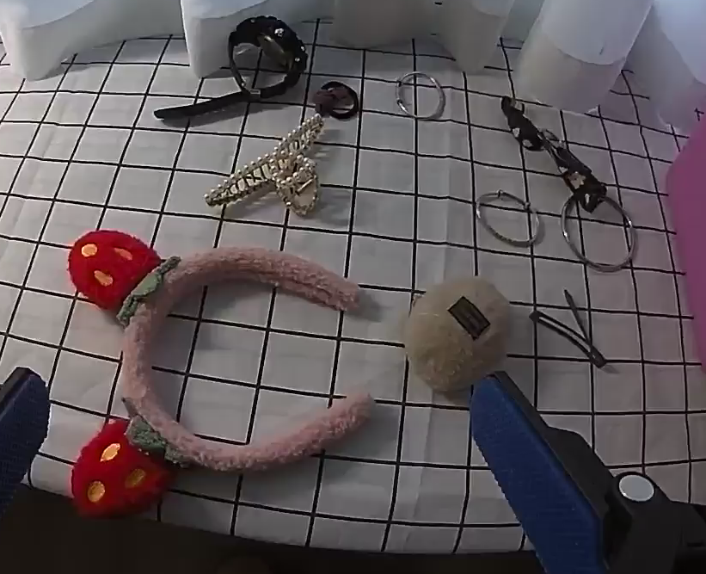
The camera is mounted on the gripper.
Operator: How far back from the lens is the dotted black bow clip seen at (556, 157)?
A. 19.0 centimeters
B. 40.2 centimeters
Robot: B
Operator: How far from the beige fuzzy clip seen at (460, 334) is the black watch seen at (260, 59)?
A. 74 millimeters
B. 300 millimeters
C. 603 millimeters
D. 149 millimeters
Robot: B
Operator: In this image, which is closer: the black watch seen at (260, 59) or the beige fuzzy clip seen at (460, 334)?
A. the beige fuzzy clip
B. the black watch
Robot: A
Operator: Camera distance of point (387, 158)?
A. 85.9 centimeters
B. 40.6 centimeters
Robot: B
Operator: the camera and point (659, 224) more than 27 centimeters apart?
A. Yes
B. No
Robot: A
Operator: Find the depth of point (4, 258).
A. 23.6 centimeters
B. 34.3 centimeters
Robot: B
